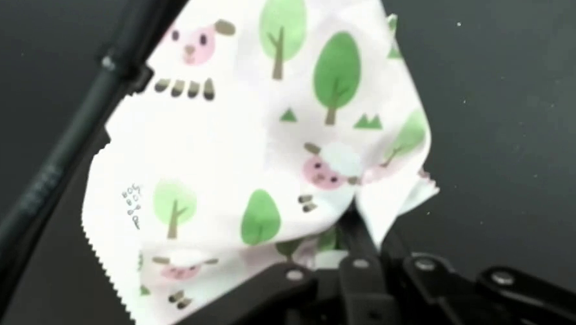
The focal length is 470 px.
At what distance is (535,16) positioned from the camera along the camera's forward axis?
0.385m

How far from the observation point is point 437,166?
0.402 meters

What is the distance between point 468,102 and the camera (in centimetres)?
39.4

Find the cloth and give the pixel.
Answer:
[253, 119]

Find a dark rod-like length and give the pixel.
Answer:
(54, 176)

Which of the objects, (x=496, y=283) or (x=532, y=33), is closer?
(x=496, y=283)

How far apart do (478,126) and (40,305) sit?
41.5 cm

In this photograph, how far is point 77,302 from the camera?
419mm

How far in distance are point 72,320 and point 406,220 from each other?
1.028 ft

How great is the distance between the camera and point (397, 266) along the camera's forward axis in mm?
134

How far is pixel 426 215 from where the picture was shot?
40.8cm

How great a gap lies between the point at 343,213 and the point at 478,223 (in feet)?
0.928

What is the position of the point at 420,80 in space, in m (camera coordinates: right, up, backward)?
(0.108, 0.066, -0.392)

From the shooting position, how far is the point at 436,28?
38.7 centimetres

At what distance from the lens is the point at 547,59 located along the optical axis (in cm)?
38.9

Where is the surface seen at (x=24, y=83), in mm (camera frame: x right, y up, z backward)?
(-218, 65, -394)

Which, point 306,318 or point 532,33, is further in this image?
point 532,33

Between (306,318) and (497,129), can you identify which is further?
(497,129)

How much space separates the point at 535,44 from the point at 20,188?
0.446m
